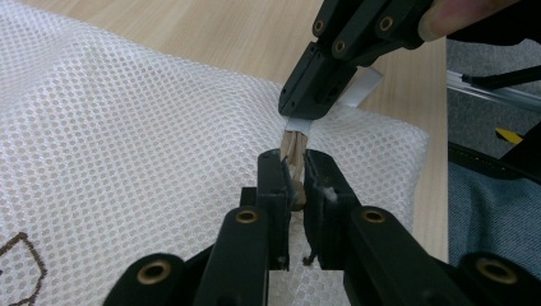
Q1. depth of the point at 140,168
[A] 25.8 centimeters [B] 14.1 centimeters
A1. B

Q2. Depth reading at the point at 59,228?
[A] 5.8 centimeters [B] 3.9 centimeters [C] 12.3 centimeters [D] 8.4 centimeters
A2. C

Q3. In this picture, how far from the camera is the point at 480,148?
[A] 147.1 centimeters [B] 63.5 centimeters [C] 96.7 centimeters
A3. C

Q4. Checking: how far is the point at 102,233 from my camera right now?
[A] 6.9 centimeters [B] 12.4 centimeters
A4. B

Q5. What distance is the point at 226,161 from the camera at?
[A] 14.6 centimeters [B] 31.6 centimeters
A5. A

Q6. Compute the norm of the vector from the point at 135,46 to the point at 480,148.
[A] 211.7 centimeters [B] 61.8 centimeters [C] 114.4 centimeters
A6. C

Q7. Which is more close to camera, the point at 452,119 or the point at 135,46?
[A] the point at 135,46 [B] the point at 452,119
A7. A

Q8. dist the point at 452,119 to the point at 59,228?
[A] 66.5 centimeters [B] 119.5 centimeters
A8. B

